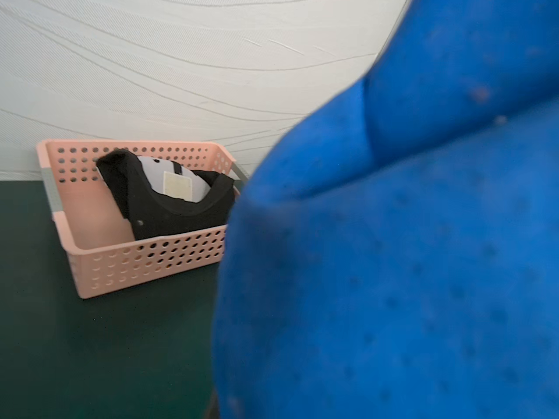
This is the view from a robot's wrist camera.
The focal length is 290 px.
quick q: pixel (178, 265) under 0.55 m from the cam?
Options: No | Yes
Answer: Yes
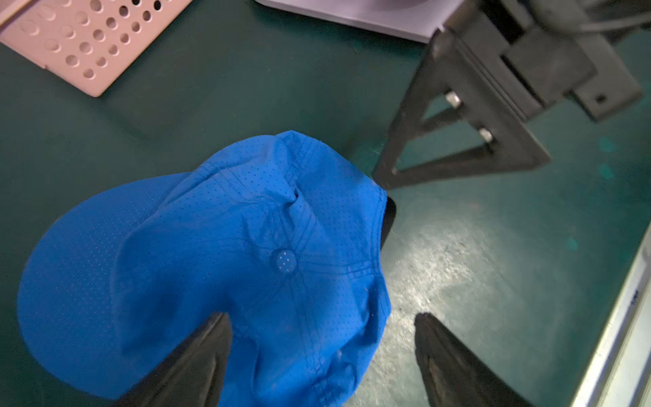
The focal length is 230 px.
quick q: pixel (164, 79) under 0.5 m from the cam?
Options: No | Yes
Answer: Yes
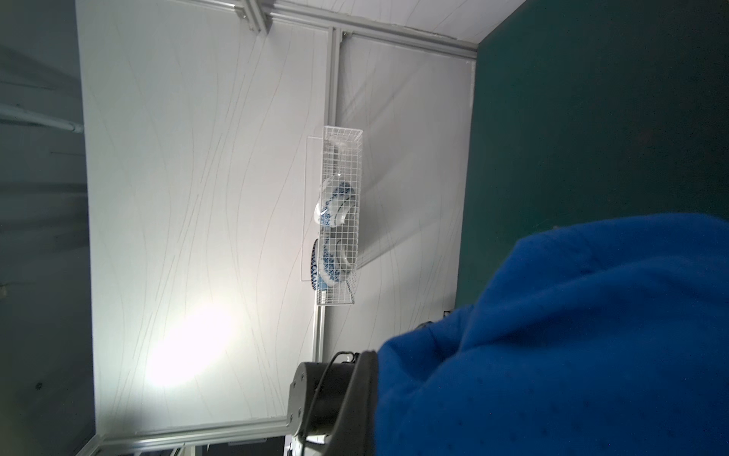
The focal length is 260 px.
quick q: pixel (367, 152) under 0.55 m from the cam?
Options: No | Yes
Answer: No
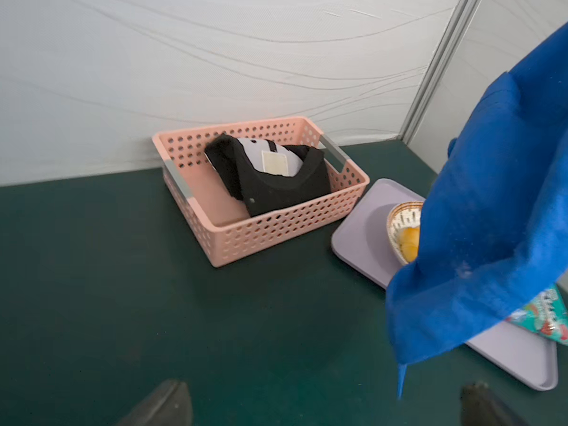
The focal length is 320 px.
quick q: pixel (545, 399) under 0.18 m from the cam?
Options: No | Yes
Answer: No
